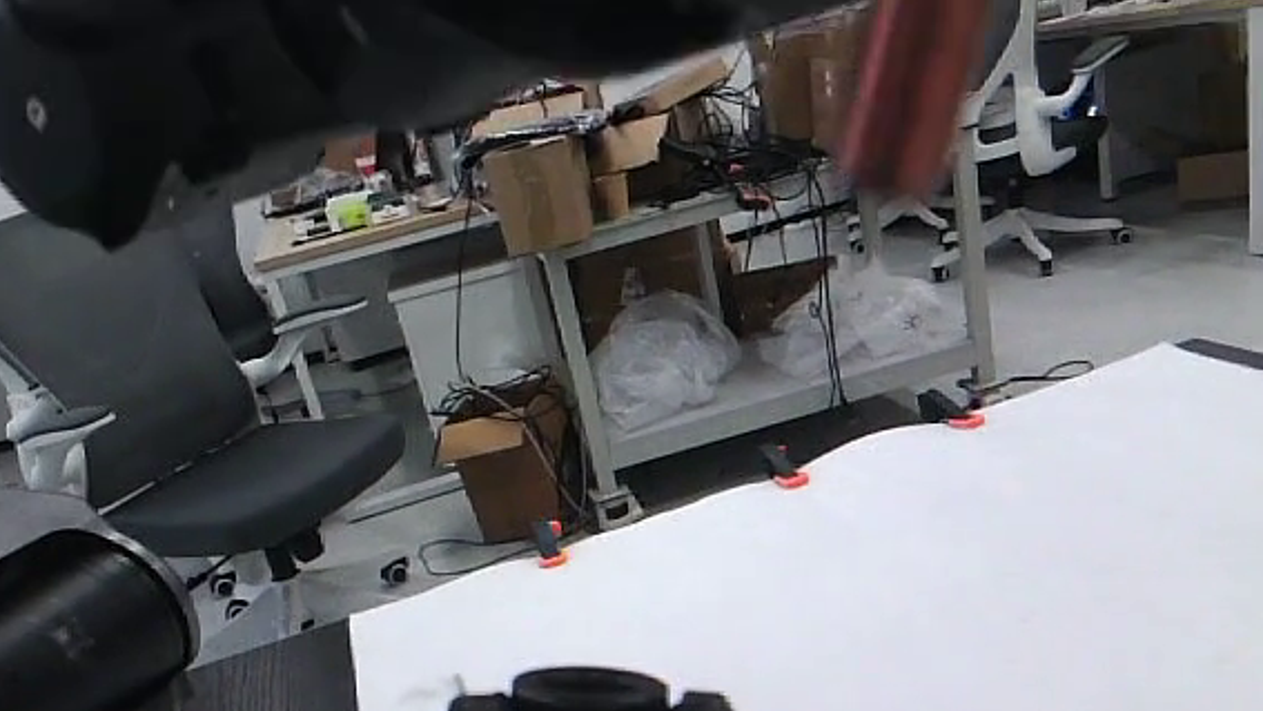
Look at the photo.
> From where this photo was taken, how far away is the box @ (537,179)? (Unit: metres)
2.133
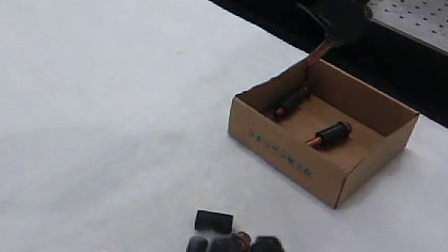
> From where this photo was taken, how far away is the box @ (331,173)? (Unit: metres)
0.502
